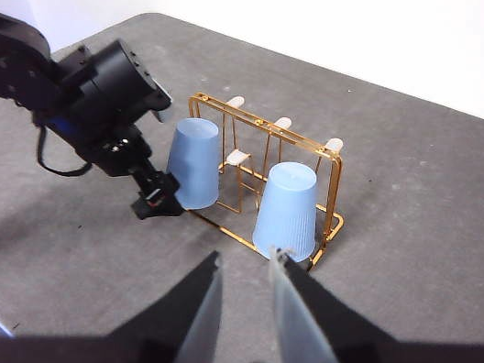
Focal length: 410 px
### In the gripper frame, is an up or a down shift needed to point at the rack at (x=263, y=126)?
Go down.

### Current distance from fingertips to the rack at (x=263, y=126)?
The gap is 391 mm.

